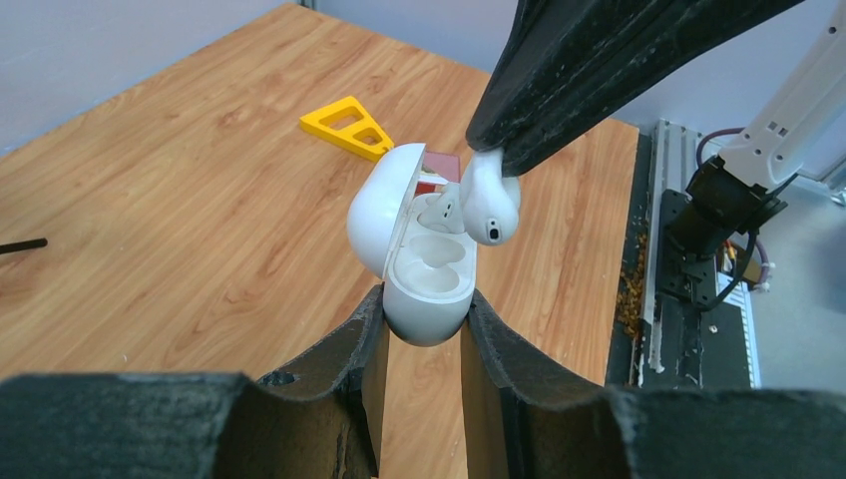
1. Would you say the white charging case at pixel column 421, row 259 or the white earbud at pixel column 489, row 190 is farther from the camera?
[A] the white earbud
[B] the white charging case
[B] the white charging case
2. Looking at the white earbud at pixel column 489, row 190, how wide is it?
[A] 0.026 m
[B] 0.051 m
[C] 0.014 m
[C] 0.014 m
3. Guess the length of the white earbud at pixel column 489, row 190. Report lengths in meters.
0.021 m
